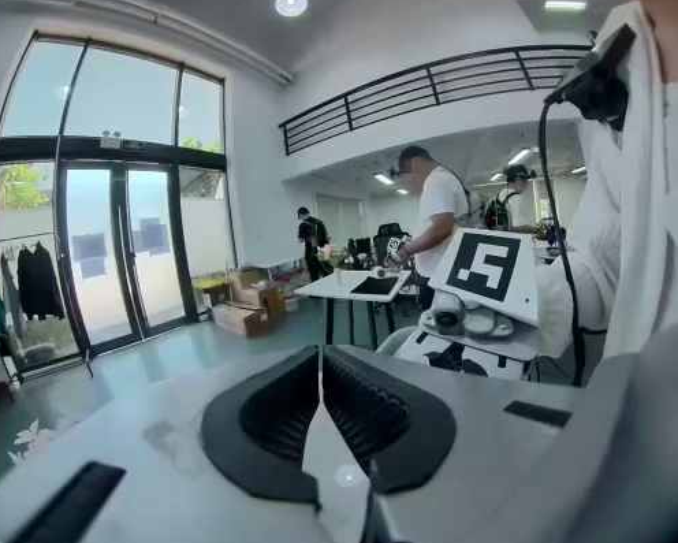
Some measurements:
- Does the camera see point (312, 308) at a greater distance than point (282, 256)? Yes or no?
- no
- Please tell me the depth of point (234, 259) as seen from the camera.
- about 3.30 meters
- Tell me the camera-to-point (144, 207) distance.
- about 1.97 meters
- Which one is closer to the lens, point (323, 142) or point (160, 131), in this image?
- point (160, 131)
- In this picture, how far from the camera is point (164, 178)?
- about 2.15 meters
